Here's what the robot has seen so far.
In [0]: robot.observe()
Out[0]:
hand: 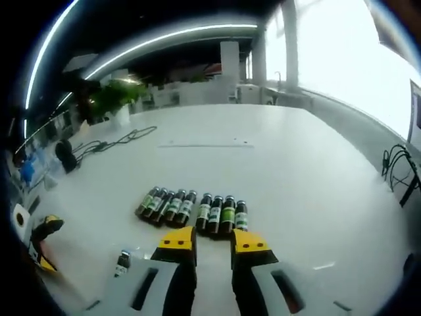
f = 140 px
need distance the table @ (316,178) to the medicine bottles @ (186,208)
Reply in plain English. The straight-line distance between the table @ (316,178) and the medicine bottles @ (186,208) is 0.274 m.
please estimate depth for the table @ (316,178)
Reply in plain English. The table @ (316,178) appears at a camera distance of 0.255 m.
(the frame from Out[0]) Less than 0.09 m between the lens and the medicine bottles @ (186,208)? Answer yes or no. no
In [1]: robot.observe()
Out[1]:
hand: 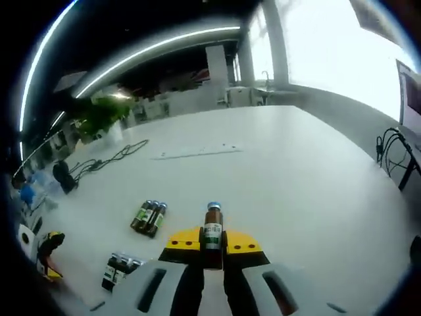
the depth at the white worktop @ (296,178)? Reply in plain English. The range from the camera to the white worktop @ (296,178) is 0.260 m.
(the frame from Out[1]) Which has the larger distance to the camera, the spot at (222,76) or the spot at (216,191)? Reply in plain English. Looking at the spot at (222,76) and the spot at (216,191), the one further back is the spot at (222,76).
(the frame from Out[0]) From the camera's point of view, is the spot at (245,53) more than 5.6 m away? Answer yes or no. no
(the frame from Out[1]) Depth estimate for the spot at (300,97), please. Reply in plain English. The image puts the spot at (300,97) at a depth of 1.287 m.
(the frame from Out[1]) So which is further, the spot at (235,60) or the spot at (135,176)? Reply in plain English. When the spot at (235,60) and the spot at (135,176) are compared by camera distance, the farther is the spot at (235,60).
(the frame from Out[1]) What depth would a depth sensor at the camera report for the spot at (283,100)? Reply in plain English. Looking through the camera, the spot at (283,100) is about 1.446 m away.
